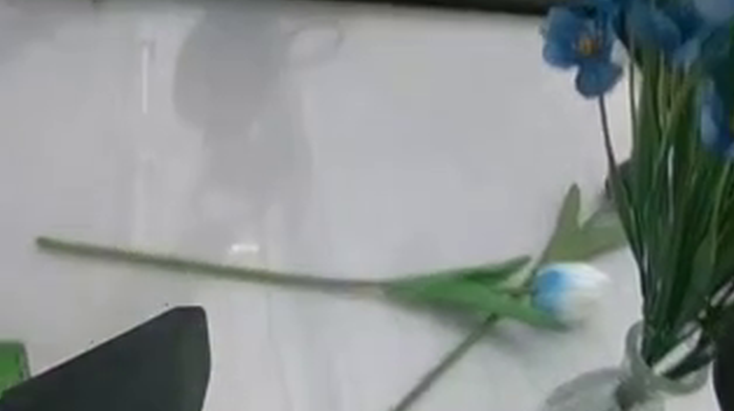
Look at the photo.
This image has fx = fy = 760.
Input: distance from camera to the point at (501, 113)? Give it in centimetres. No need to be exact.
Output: 60 cm
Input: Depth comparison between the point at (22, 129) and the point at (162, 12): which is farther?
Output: the point at (162, 12)
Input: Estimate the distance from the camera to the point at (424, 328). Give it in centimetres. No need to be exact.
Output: 44 cm
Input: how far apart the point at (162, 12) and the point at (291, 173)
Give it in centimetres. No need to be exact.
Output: 20 cm
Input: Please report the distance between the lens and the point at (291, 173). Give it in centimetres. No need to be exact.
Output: 51 cm
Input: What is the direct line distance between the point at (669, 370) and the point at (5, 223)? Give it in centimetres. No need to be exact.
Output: 36 cm
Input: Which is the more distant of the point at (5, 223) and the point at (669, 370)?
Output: the point at (5, 223)
